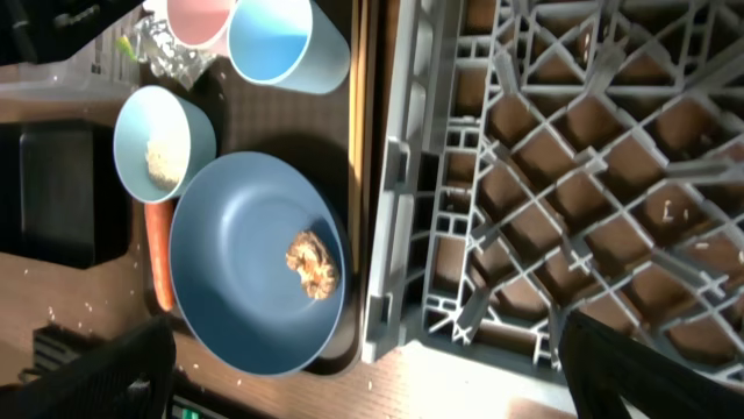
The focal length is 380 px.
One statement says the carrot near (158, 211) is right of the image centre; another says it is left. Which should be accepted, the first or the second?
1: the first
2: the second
2
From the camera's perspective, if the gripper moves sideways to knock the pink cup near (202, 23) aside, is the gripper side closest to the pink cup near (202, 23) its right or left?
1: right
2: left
2
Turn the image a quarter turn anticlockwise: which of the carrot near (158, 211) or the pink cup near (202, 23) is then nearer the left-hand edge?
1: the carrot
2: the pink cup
2
